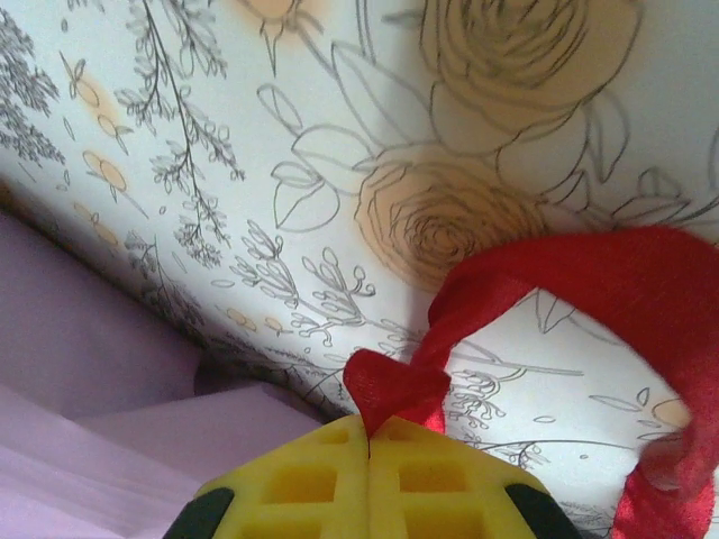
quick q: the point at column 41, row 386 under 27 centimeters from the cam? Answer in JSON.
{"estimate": true}
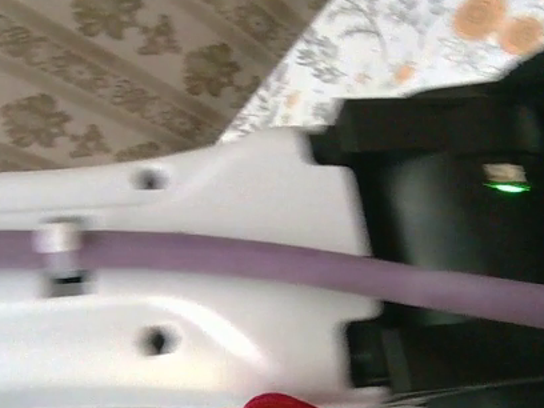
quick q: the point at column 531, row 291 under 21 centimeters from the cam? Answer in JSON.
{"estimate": true}
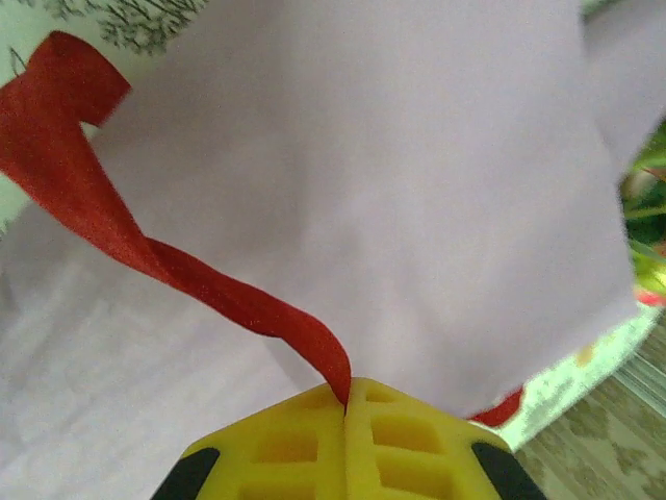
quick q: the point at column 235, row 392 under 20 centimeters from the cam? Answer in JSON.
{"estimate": true}
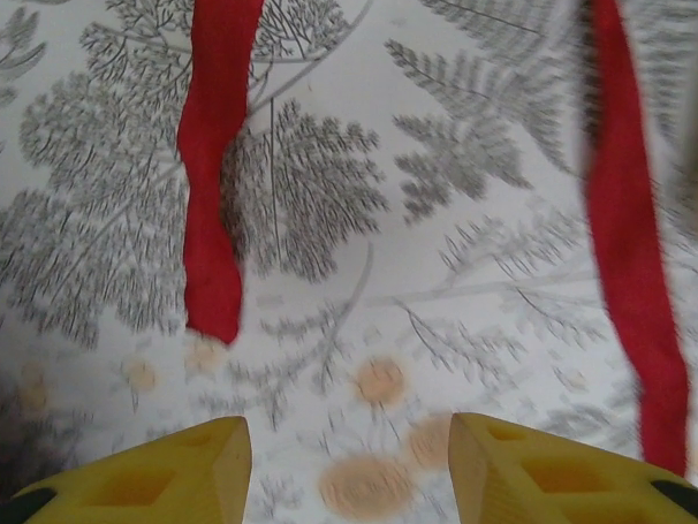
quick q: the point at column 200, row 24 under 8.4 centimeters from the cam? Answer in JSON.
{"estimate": false}
